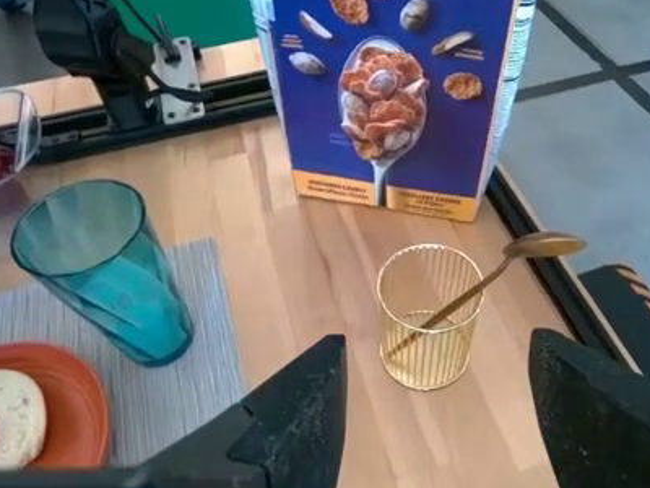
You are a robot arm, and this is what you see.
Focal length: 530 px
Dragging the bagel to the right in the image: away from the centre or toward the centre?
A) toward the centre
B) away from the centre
A
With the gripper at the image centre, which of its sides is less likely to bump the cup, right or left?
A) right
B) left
A
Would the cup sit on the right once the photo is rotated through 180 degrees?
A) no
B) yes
B
